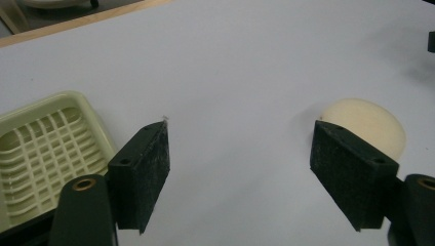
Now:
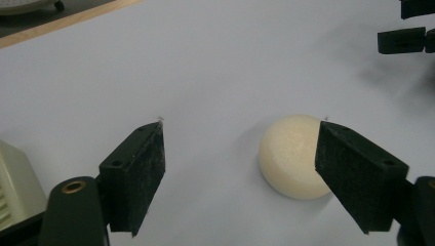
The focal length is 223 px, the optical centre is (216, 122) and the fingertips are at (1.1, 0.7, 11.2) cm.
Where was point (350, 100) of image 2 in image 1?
[396, 93]
